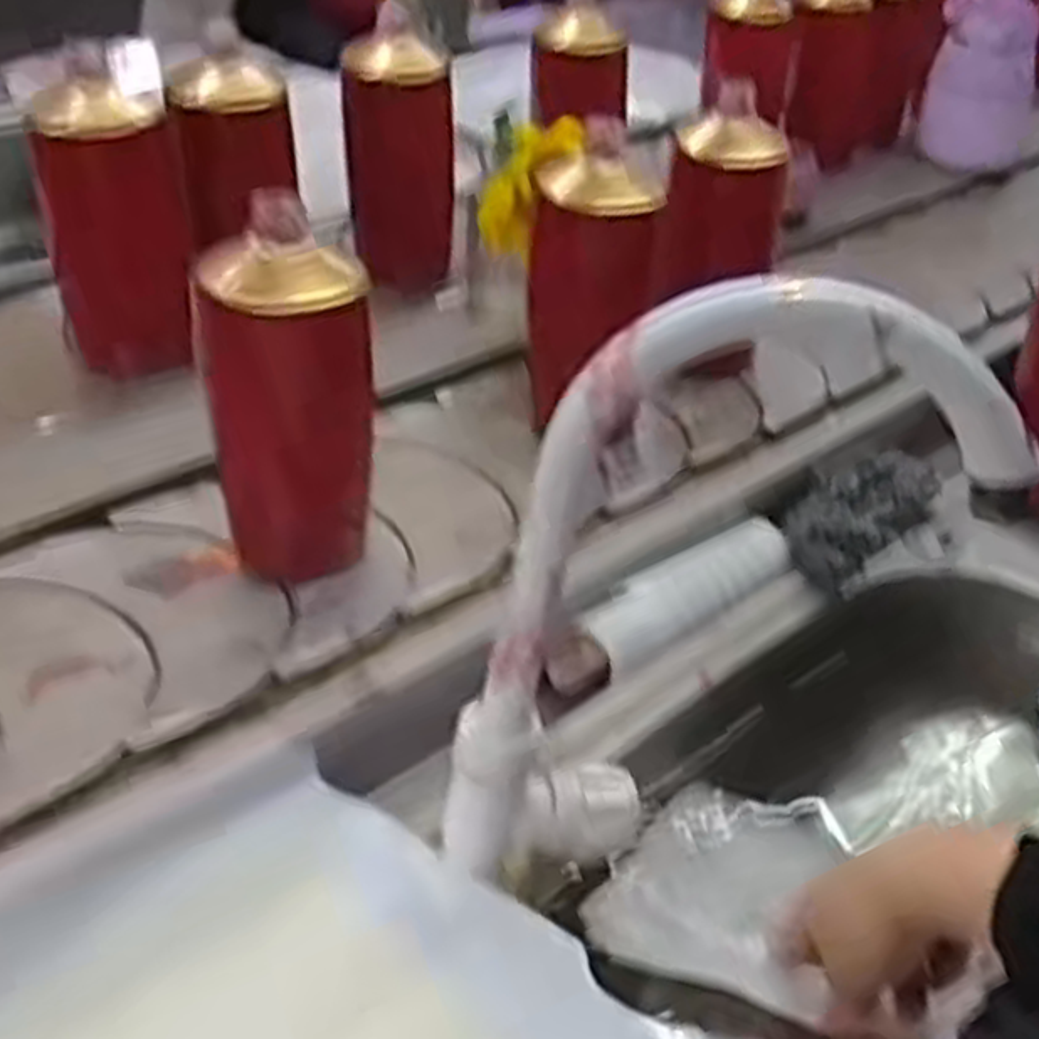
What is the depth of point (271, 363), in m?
0.609
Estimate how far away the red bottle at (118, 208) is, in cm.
81.4
